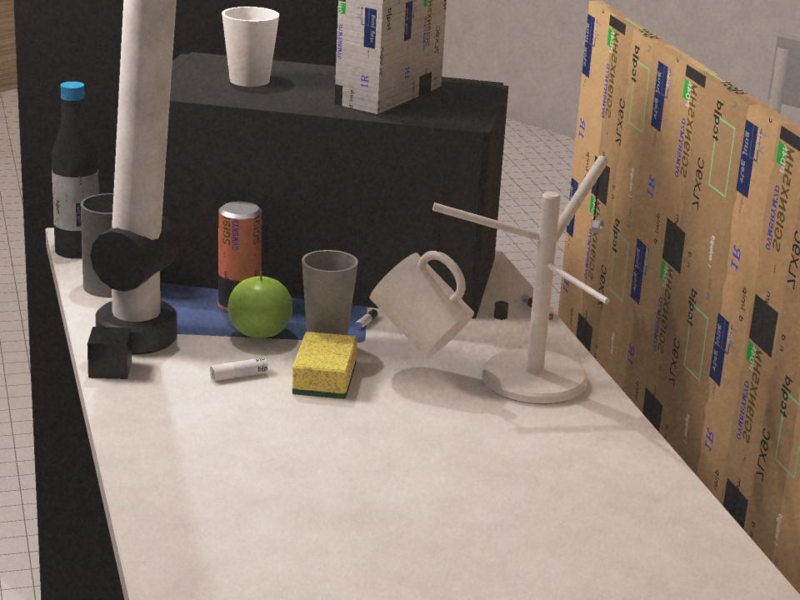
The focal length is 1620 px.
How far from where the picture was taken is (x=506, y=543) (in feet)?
5.171

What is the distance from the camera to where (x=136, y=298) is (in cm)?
189.9

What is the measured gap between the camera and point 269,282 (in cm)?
194.8

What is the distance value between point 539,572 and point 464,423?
296 mm

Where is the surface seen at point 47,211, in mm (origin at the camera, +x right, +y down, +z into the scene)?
(-566, -142, 2604)

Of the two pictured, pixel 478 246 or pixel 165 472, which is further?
pixel 478 246

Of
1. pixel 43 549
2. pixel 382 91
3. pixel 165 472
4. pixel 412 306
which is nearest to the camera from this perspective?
pixel 165 472

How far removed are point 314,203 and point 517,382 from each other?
1.185 ft

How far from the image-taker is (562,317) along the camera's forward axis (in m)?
2.540

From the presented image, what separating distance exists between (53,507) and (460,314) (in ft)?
4.084

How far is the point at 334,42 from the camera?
2.622 m

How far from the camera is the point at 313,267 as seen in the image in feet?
6.369

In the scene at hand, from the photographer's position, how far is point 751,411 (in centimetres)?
196.2

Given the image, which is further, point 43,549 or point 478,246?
point 43,549

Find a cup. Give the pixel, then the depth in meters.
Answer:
[328, 290], 1.897 meters

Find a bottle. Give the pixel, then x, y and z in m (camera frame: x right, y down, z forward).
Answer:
(72, 171), at (-0.427, -0.168, 2.113)

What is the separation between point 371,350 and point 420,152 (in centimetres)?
24.8

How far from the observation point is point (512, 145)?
5.481m

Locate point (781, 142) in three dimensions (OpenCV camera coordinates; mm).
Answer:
(435, -179, 1850)
